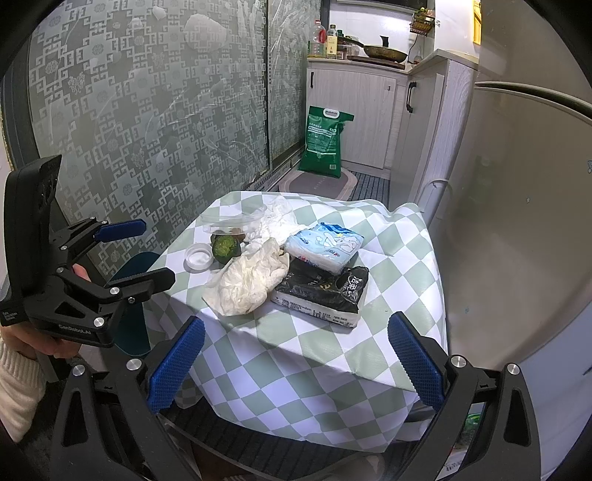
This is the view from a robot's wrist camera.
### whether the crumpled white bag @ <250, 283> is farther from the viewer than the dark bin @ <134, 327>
no

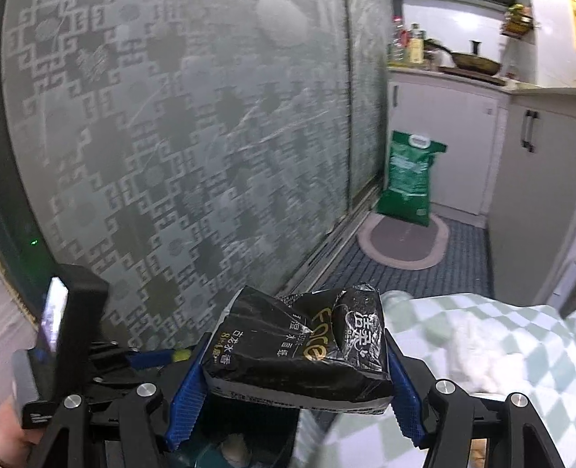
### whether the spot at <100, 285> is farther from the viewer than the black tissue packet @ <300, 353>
yes

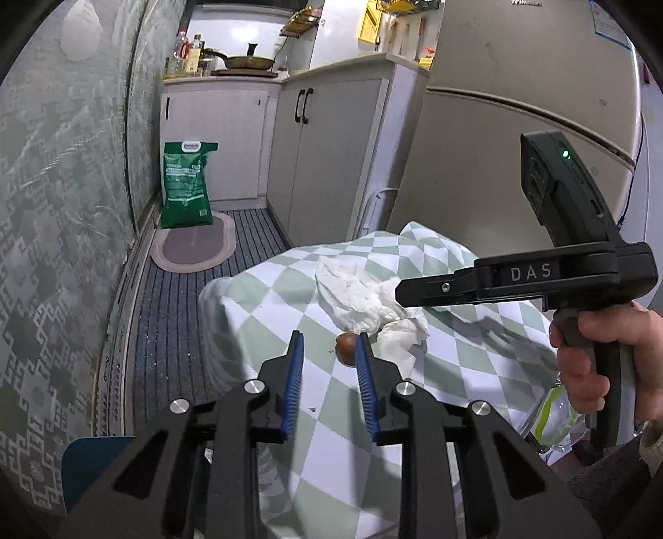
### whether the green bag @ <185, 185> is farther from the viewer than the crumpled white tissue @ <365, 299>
yes

